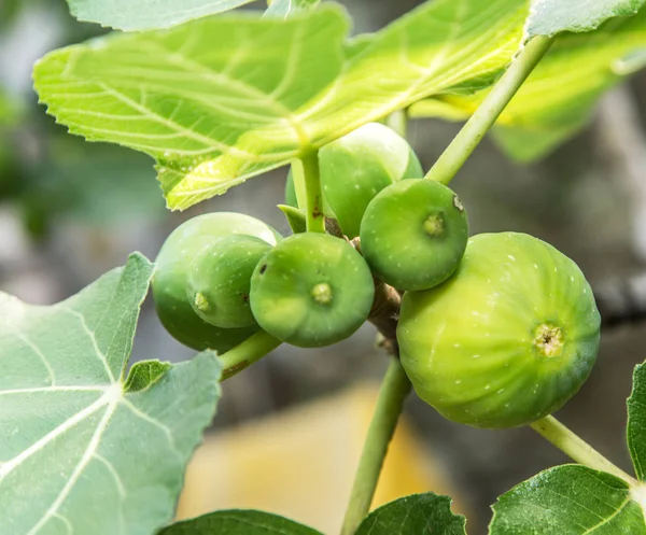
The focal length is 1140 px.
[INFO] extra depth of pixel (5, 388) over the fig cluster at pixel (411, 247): 0.039 m
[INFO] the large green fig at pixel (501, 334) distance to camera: 0.248 m
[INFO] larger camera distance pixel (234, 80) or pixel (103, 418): pixel (103, 418)
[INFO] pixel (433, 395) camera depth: 0.256 m
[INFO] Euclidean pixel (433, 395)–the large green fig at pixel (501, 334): 0.022 m
